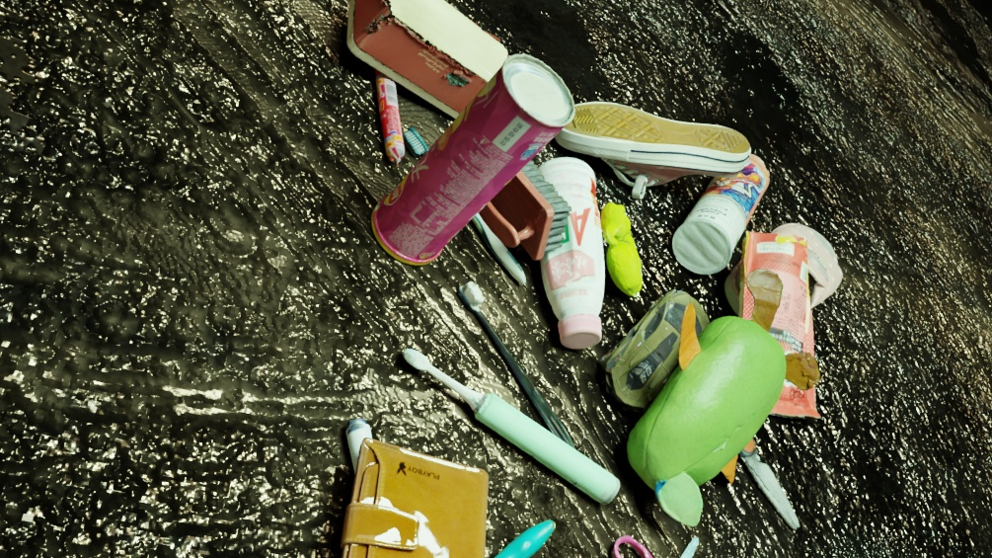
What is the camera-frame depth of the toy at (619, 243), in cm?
95.4
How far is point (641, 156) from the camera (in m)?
1.030
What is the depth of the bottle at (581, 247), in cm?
90.6
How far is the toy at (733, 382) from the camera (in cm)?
86.3
